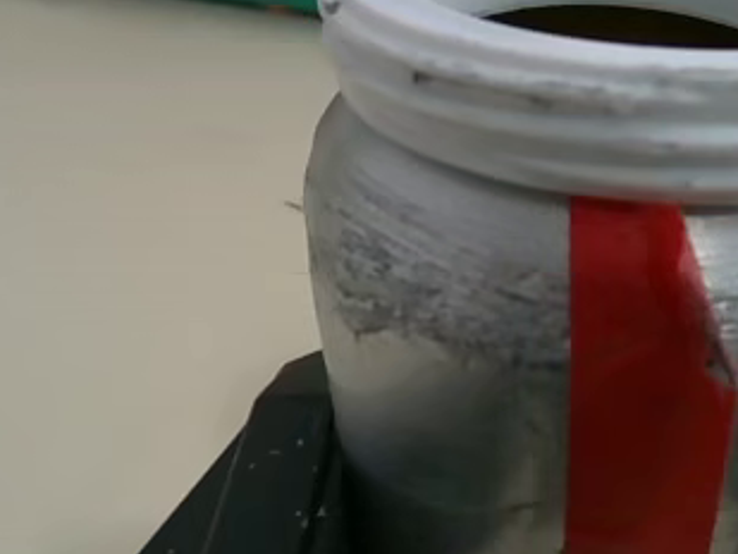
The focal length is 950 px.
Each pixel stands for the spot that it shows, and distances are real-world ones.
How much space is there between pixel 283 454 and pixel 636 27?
44 millimetres

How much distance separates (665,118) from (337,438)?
36 mm

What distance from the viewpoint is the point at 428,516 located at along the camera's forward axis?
0.214ft

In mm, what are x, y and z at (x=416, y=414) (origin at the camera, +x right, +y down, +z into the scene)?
(3, 9, 62)

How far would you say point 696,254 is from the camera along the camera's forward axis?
0.054 m

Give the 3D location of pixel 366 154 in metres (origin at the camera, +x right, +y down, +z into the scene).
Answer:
(0.000, -0.008, 0.062)

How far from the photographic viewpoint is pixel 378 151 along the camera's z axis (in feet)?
0.202

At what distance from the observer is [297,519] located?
6.7 cm

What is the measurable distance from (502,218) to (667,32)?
3.0 cm

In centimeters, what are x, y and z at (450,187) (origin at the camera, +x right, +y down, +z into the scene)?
(0.5, -0.5, 5.7)

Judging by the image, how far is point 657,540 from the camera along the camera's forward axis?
5.8cm

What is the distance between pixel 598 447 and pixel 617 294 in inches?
0.40

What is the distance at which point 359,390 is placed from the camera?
6.6 centimetres

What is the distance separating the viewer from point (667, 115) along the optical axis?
0.052m

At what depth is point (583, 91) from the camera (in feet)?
0.172

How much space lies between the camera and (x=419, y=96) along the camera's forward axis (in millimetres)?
57
